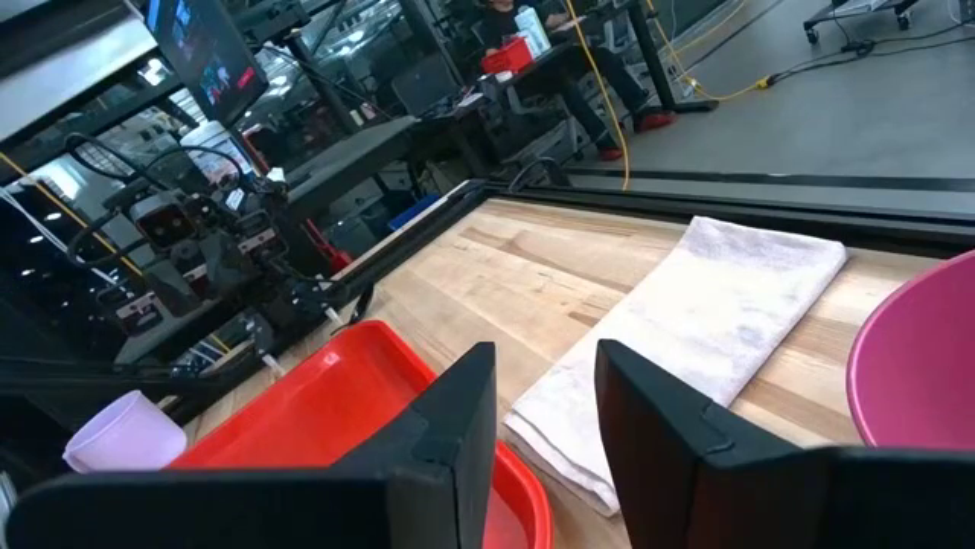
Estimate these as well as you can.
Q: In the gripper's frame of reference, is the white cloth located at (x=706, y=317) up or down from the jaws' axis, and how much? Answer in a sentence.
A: Move 8.8 cm down.
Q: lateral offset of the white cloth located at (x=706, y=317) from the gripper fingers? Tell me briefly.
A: About 13.0 cm to the right.
